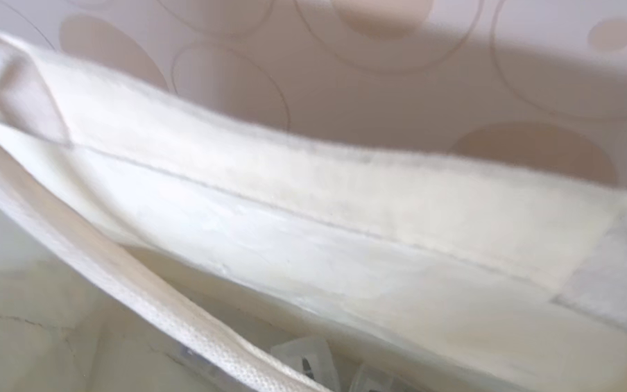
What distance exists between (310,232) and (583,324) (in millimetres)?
64

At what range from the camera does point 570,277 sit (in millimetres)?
98

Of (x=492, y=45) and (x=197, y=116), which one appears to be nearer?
(x=197, y=116)

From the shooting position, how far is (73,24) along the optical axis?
0.372 meters

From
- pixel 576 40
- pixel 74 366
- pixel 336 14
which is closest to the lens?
pixel 576 40

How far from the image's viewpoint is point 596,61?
0.828ft

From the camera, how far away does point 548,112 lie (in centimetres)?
28.4

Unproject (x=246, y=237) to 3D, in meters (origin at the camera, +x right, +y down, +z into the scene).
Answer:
(-0.020, 0.012, 0.136)

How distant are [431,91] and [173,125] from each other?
0.735 ft

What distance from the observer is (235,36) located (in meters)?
0.322

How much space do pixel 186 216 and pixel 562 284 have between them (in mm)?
99

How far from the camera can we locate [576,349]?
4.53 inches

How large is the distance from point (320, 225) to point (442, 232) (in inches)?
1.15

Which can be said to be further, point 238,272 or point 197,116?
point 238,272

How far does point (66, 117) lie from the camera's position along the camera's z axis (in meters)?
0.119

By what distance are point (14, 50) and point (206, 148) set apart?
0.049 meters

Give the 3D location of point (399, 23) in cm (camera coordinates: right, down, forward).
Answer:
(4.4, -8.5, 27.2)

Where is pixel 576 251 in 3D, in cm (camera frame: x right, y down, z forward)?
(4.9, 1.0, 9.3)

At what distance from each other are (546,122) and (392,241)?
0.217 metres

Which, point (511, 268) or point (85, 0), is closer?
point (511, 268)

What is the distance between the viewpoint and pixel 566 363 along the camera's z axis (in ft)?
0.400

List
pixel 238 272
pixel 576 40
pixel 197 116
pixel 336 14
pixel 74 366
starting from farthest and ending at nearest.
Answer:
pixel 74 366 → pixel 336 14 → pixel 576 40 → pixel 238 272 → pixel 197 116

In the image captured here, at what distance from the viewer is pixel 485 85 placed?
285 mm
